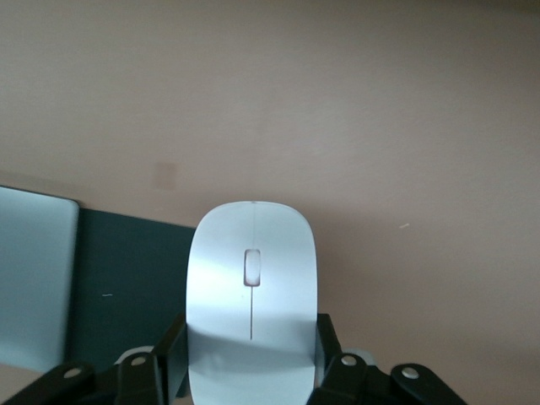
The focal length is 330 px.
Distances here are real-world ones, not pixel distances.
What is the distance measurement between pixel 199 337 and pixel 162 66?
0.304m

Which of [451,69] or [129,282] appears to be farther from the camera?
[129,282]

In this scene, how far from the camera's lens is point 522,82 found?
1.055 feet

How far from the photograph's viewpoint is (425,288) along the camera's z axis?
1.145 feet

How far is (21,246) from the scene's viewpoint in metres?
0.371

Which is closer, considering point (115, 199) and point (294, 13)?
point (294, 13)

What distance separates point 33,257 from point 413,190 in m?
0.428

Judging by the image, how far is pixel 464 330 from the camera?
0.350 m

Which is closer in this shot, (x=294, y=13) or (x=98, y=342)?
(x=294, y=13)

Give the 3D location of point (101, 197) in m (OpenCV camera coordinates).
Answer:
(-0.194, -0.010, 0.369)

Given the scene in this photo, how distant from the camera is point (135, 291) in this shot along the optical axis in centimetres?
37.5

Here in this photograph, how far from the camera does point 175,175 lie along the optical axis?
1.180 feet

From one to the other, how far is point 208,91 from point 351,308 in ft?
0.921

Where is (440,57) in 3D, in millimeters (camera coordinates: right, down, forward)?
(168, -149, 326)

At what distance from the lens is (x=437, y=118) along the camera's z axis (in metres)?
0.331

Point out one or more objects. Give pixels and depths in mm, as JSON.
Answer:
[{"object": "mouse", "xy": [251, 291], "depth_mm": 146}]

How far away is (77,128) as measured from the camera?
0.364m

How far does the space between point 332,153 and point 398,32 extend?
0.136 metres
